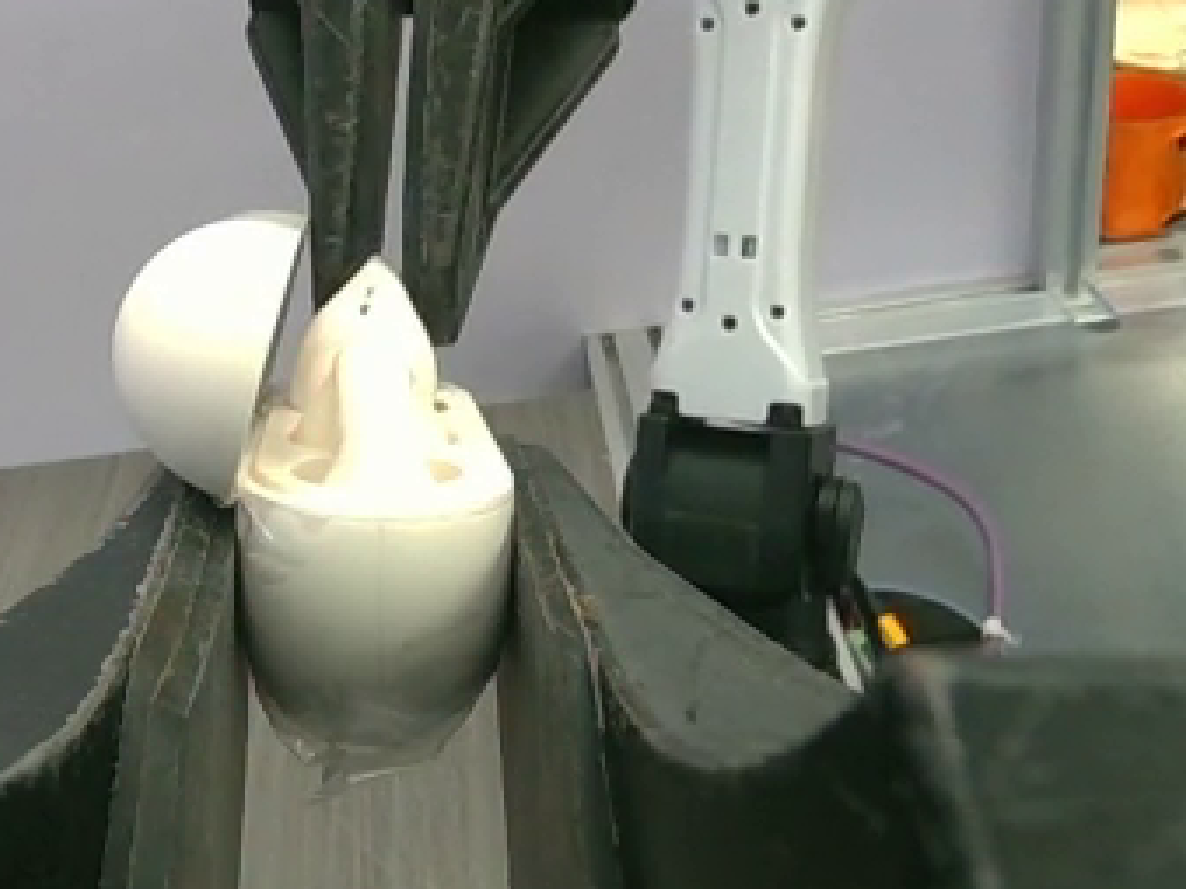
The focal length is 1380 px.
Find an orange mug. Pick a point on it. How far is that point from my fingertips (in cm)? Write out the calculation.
Where the fingertips would meet: at (374, 466), depth ≈ 14.9 cm
Orange mug: at (1159, 134), depth ≈ 83.1 cm
Forward = object depth − fingertip depth = 83.1 − 14.9 = 68.2 cm
Right of the fingertips ≈ 46.3 cm
Down from the fingertips ≈ -11.8 cm
Distance = √(forward² + right² + down²) = √(68.2² + 46.3² + (-11.8)²) = 83.3 cm
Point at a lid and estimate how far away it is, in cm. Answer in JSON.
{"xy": [204, 306], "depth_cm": 12.3}
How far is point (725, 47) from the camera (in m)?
0.513
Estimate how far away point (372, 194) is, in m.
0.156
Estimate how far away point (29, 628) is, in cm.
9.1
